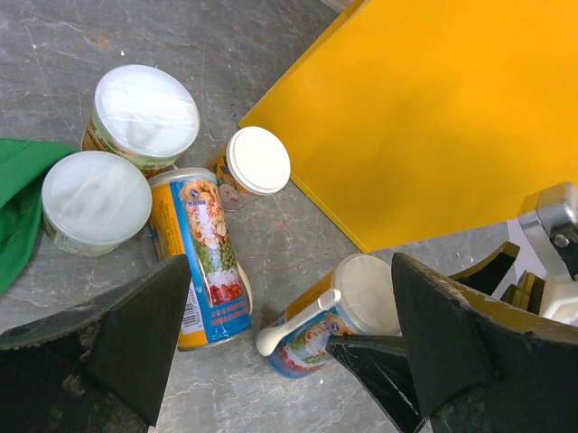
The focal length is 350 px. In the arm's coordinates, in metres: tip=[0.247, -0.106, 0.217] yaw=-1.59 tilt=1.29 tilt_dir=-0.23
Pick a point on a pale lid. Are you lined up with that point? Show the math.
Pale lid: pixel (97, 198)
Spot straight below the gripper: (149, 302)
Gap right in the picture ~ -0.061 m
Gap up in the picture ~ 0.061 m
Picture right, in the arm's axes = (cos(yaw), sin(yaw)) = (cos(-1.59), sin(-1.59)) = (-0.019, -1.000)
Picture up, in the arm's axes = (-sin(yaw), cos(yaw)) = (1.000, -0.019)
Move = gap right * picture right + gap up * picture up = -0.061 * (-0.019, -1.000) + 0.061 * (1.000, -0.019) = (0.062, 0.060) m
Goal = tip + move = (0.247, -0.106) + (0.062, 0.060) = (0.309, -0.046) m
Length of the move = sqrt(0.062**2 + 0.060**2) = 0.086 m
Lined up (within 0.02 m)? 0.086 >= 0.02, so no
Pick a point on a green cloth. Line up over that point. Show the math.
Green cloth: pixel (27, 160)
Spot straight below the gripper: (149, 302)
Gap right in the picture ~ -0.106 m
Gap up in the picture ~ 0.086 m
Picture right, in the arm's axes = (cos(yaw), sin(yaw)) = (cos(-1.59), sin(-1.59)) = (-0.019, -1.000)
Picture up, in the arm's axes = (-sin(yaw), cos(yaw)) = (1.000, -0.019)
Move = gap right * picture right + gap up * picture up = -0.106 * (-0.019, -1.000) + 0.086 * (1.000, -0.019) = (0.088, 0.104) m
Goal = tip + move = (0.247, -0.106) + (0.088, 0.104) = (0.335, -0.002) m
Length of the move = sqrt(0.088**2 + 0.104**2) = 0.136 m
Lined up before the move (within 0.02 m)? 0.136 >= 0.02, so no
